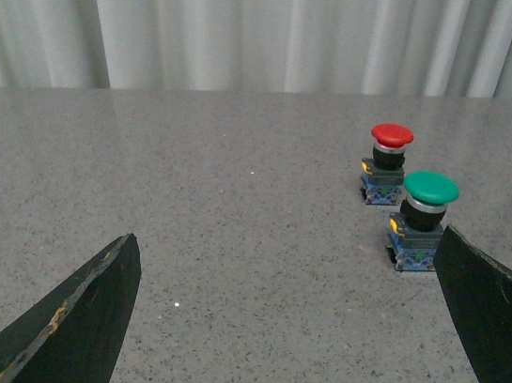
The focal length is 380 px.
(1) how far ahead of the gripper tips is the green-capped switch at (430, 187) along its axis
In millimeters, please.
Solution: 144 millimeters.
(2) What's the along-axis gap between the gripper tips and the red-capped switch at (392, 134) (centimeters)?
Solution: 23.8 centimeters.
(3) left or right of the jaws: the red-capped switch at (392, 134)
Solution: Right.
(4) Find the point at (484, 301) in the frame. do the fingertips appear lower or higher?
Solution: Higher.
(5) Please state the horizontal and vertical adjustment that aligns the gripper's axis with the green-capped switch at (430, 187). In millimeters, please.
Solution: Right: 121 millimeters / down: 81 millimeters.
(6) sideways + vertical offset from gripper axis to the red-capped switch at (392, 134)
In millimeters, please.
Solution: Right: 126 millimeters / down: 85 millimeters.
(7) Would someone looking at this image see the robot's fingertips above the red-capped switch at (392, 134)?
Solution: No.
